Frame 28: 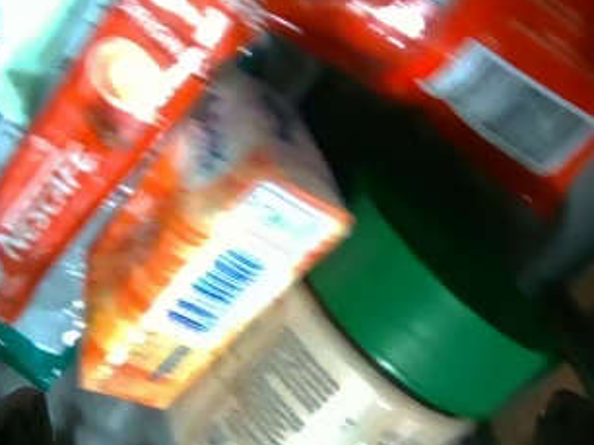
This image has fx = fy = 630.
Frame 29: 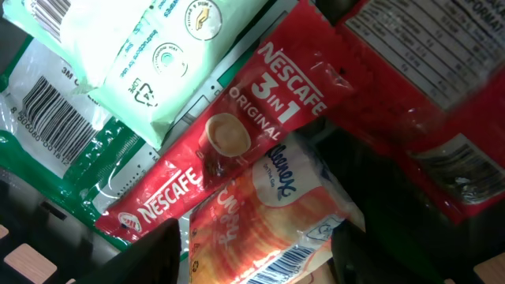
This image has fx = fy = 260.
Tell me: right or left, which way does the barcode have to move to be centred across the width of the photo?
right

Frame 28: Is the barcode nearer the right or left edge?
right

